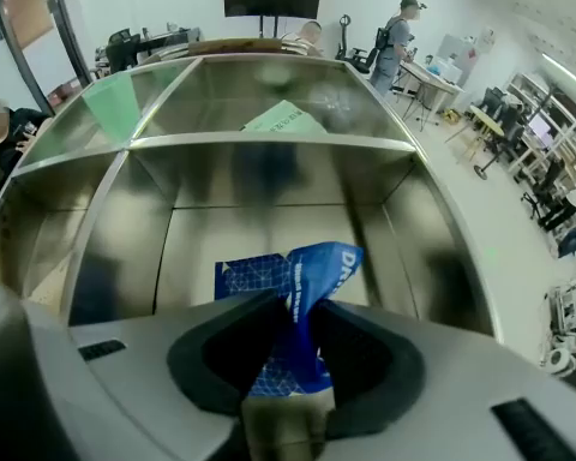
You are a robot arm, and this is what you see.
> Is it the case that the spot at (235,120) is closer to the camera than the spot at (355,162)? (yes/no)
No
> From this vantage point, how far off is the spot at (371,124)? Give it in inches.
7.1 inches
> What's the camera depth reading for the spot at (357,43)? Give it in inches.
69.5 inches
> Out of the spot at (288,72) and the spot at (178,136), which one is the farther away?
The spot at (288,72)
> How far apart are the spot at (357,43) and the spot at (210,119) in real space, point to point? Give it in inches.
128.7 inches
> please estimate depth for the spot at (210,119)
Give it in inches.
9.2 inches
